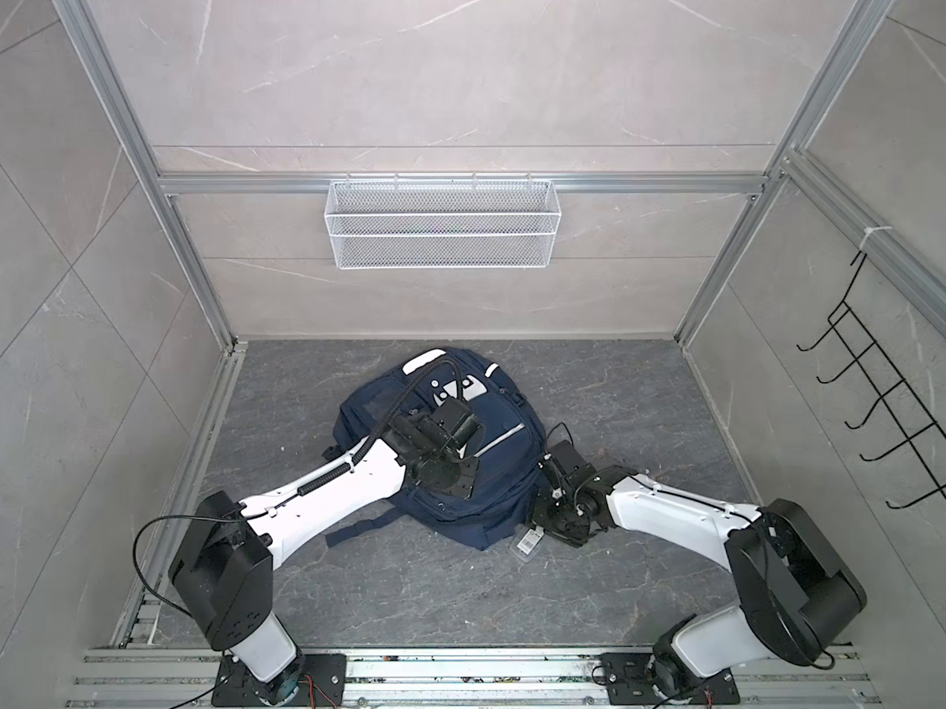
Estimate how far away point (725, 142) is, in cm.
90.0
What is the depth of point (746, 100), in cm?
84.5
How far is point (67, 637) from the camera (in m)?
0.75
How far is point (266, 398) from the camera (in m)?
1.12
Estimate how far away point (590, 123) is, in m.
0.86
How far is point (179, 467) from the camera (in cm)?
105.5
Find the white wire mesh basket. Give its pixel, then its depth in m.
(365, 232), 0.956 m
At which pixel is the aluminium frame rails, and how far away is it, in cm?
(799, 172), 84.2 cm
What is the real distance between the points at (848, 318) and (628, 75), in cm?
53.9
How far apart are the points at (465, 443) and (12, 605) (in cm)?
65.0
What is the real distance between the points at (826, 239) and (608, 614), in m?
0.76
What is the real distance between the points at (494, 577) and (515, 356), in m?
0.55
